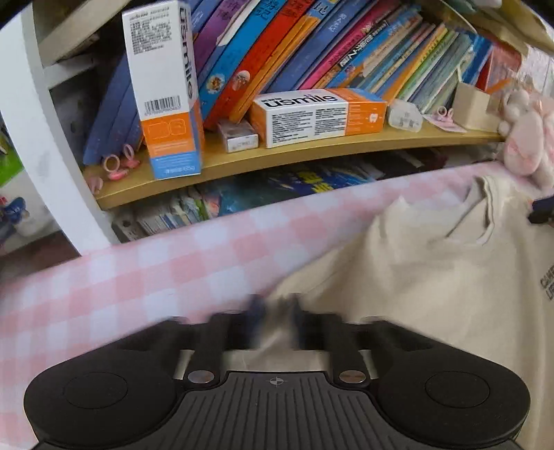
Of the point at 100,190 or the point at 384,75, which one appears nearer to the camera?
the point at 100,190

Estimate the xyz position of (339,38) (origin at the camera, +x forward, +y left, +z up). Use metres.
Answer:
(0.220, -0.069, 0.223)

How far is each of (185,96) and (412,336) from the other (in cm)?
19.5

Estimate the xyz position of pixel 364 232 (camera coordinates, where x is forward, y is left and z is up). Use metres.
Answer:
(0.197, -0.069, 0.005)

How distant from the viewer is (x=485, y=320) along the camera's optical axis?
0.464 ft

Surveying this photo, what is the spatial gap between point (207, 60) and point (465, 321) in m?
0.313

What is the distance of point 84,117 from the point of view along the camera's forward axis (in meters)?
0.190

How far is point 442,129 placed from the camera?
305 millimetres

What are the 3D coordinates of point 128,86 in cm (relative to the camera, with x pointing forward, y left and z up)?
(18.2, 14.0, 14.2)

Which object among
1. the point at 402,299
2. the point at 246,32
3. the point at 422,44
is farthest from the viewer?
the point at 422,44

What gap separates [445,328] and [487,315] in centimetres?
4.6

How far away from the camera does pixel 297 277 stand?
17.5cm

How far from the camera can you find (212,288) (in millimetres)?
180

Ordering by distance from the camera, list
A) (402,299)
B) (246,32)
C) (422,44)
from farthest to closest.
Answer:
(422,44), (246,32), (402,299)

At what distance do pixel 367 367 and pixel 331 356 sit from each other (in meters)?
0.011

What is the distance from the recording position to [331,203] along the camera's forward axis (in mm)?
241

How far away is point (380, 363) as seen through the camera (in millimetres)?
68

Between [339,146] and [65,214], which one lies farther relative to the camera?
[339,146]

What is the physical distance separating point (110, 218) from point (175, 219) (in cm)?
8.1

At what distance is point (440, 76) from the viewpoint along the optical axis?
0.939 feet

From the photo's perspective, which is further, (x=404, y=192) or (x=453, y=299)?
(x=404, y=192)

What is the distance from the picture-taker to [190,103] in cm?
16.8

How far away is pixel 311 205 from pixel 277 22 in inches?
7.65
